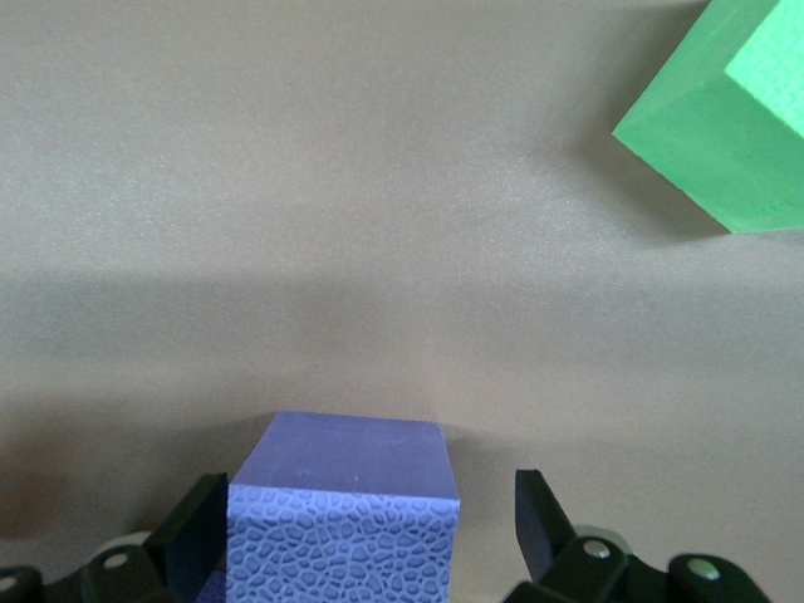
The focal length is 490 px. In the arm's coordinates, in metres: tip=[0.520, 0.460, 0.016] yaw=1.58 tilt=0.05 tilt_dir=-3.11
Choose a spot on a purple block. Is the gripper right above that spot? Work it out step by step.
Purple block: at (344, 503)
Going straight down, the gripper lands at: (372, 480)
Gap right in the picture ≈ -0.004 m
Gap up in the picture ≈ 0.013 m, after correcting for the viewing angle (in raw pixels, the point is below the landing spot)
Picture right, in the arm's axes = (cos(yaw), sin(yaw)) = (cos(1.58), sin(1.58)) = (-0.009, 1.000)
Picture up, in the arm's axes = (-sin(yaw), cos(yaw)) = (-1.000, -0.009)
Move = gap right × picture right + gap up × picture up = -0.004 × (-0.009, 1.000) + 0.013 × (-1.000, -0.009) = (-0.013, -0.004) m
Goal = tip + move = (0.520, 0.460) + (-0.013, -0.004) = (0.507, 0.456) m
Length of the move = √((-0.013)² + (-0.004)²) = 0.014 m
Lined up (within 0.02 m)? 0.014 < 0.02, so yes
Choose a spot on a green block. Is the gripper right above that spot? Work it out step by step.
Green block: at (716, 122)
Going straight down, the gripper lands at: (372, 480)
Gap right in the picture ≈ 0.099 m
Gap up in the picture ≈ 0.110 m
Picture right, in the arm's axes = (cos(yaw), sin(yaw)) = (cos(1.58), sin(1.58)) = (-0.009, 1.000)
Picture up, in the arm's axes = (-sin(yaw), cos(yaw)) = (-1.000, -0.009)
Move = gap right × picture right + gap up × picture up = 0.099 × (-0.009, 1.000) + 0.110 × (-1.000, -0.009) = (-0.111, 0.098) m
Goal = tip + move = (0.520, 0.460) + (-0.111, 0.098) = (0.409, 0.558) m
Length of the move = √((-0.111)² + 0.098²) = 0.148 m
Lined up (within 0.02 m)? 0.148 ≥ 0.02, so no
